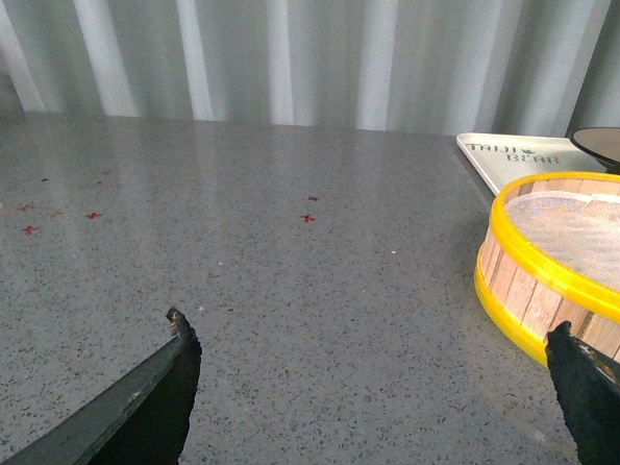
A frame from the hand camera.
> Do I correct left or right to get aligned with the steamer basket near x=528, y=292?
Right
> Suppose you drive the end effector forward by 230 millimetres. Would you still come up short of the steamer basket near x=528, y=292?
No
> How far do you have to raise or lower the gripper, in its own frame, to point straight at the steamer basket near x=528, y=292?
80 millimetres down
